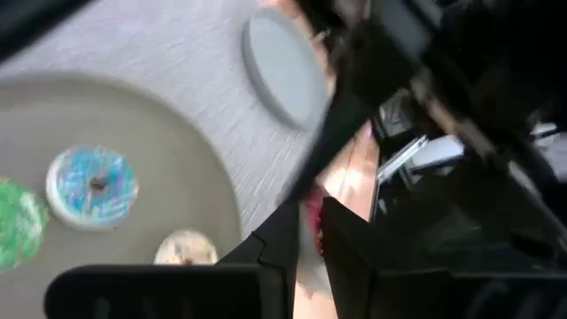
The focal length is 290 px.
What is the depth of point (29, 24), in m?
0.189
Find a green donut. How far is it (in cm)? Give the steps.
Location: (22, 206)
Endpoints: (23, 187), (23, 261)
Span in the image = 261 - 187 = 74 px
Physical span: about 3.7 cm
Distance = focal length * physical span / span in the image = 290 * 3.7 / 74 = 14.5 cm
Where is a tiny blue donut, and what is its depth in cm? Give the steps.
Location: (91, 187)
Endpoints: (92, 146), (92, 229)
Span in the image = 229 - 146 = 83 px
Physical span: about 5.2 cm
Distance = focal length * physical span / span in the image = 290 * 5.2 / 83 = 18.2 cm
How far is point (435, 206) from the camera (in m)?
0.119
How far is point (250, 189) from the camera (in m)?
0.310
